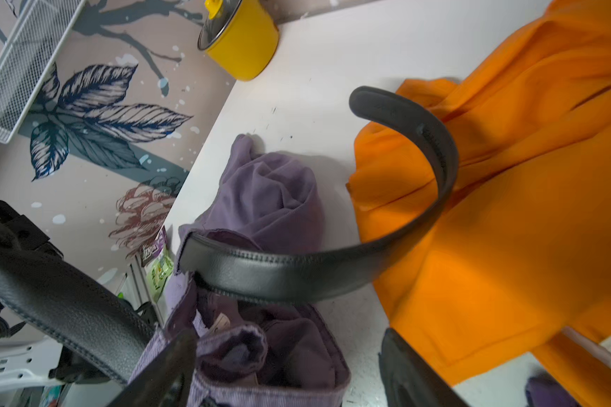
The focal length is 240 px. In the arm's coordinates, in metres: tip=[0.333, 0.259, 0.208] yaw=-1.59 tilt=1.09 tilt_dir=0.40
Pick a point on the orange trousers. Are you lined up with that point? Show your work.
Orange trousers: pixel (514, 268)
Spot straight below the gripper: (410, 340)
Offset right in the image ≈ 0.089 m
Offset up in the image ≈ 0.041 m
Image right, in the arm's axes = (cos(yaw), sin(yaw)) = (cos(-1.59), sin(-1.59)) = (-0.019, -1.000)
Image up, in the arm's axes = (-sin(yaw), cos(yaw)) = (1.000, -0.019)
Move = offset right * image right + offset up * image up = 0.089 * (-0.019, -1.000) + 0.041 * (1.000, -0.019) = (0.039, -0.090) m
Goal = tip + move = (0.333, 0.259) + (0.039, -0.090) = (0.372, 0.169) m
Distance to move = sqrt(0.039^2 + (-0.090)^2) = 0.098 m
Lined up (within 0.02 m)? 0.098 >= 0.02, so no
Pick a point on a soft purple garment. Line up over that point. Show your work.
Soft purple garment: pixel (264, 213)
Spot straight below the gripper: (410, 340)
Offset right in the image ≈ -0.146 m
Offset up in the image ≈ 0.147 m
Image right, in the arm's axes = (cos(yaw), sin(yaw)) = (cos(-1.59), sin(-1.59)) = (-0.019, -1.000)
Image up, in the arm's axes = (-sin(yaw), cos(yaw)) = (1.000, -0.019)
Move = offset right * image right + offset up * image up = -0.146 * (-0.019, -1.000) + 0.147 * (1.000, -0.019) = (0.150, 0.143) m
Goal = tip + move = (0.333, 0.259) + (0.150, 0.143) = (0.483, 0.402) m
Distance to move = sqrt(0.150^2 + 0.143^2) = 0.207 m
Lined up before moving (within 0.02 m)? 0.207 >= 0.02, so no
